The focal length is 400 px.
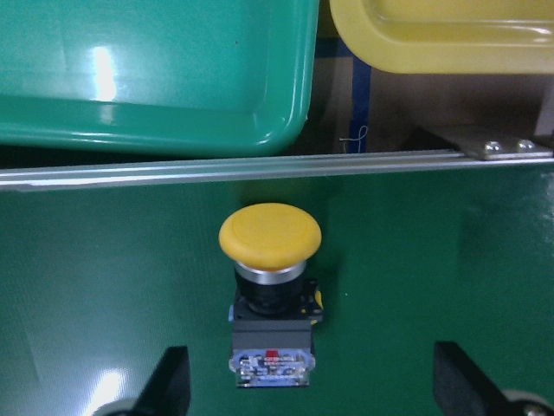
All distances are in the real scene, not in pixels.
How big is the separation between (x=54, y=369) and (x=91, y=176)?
0.104 metres

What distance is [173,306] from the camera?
187mm

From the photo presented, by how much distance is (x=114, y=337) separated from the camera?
0.633ft

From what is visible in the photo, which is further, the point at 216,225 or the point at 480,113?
the point at 480,113

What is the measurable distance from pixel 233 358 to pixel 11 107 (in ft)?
0.559

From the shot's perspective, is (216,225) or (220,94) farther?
(220,94)

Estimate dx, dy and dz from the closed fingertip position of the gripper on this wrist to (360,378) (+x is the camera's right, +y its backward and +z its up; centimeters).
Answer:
(3.0, -4.4, -2.9)

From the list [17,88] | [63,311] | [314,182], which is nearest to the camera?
[314,182]

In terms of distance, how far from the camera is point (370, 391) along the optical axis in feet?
0.681

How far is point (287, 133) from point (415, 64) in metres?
0.067

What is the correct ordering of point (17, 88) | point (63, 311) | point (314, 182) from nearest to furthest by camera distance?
point (314, 182) < point (63, 311) < point (17, 88)

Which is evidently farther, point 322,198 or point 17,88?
point 17,88

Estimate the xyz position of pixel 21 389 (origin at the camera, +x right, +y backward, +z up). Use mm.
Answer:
(-131, -203, -92)

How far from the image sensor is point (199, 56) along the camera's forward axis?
20.8cm

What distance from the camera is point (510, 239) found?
0.178 metres

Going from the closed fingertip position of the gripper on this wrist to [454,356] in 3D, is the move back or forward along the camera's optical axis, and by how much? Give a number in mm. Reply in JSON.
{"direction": "back", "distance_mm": 29}

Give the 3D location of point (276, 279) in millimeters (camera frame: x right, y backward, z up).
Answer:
(-1, -150, -27)

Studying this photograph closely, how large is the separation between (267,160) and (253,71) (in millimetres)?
57

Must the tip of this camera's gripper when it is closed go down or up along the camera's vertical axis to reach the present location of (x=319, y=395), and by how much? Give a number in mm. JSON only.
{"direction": "down", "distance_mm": 39}

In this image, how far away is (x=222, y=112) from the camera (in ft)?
0.704

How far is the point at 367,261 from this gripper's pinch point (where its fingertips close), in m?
0.048

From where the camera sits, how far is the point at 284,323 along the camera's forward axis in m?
0.155

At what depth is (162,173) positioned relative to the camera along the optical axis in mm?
170

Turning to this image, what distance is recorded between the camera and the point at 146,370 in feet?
0.657

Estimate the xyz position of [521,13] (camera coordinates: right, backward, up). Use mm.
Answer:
(126, -207, 101)

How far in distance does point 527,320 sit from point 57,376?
233mm

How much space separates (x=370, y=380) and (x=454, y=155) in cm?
11.9
